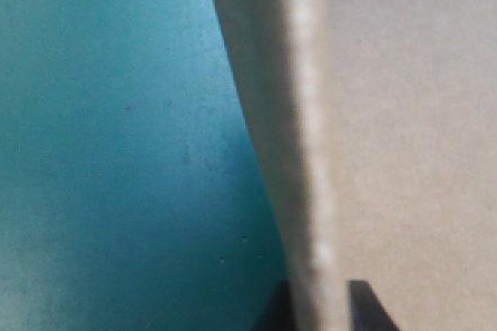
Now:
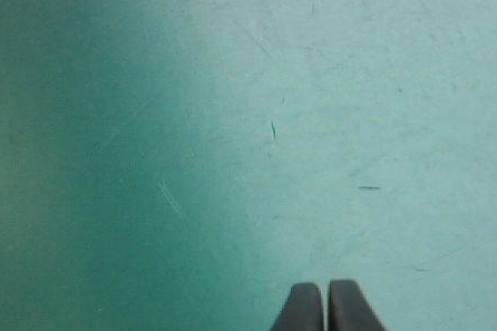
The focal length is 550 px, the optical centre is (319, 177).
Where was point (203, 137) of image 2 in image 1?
out of view
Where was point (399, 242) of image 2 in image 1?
out of view
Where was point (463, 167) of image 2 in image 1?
out of view
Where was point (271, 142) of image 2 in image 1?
out of view
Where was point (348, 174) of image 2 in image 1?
out of view
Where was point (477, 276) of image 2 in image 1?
out of view
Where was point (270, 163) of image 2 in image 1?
out of view
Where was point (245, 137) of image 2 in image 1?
out of view
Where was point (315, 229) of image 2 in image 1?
out of view
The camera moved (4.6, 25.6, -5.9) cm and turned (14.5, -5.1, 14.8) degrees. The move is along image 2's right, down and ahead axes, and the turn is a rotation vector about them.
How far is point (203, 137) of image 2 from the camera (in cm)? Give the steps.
Match in image 1: out of view, so can't triangulate
Depth by eye ≈ 24.9 cm
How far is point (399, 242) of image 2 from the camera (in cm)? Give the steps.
Match in image 1: out of view, so can't triangulate
Depth by eye ≈ 23.5 cm
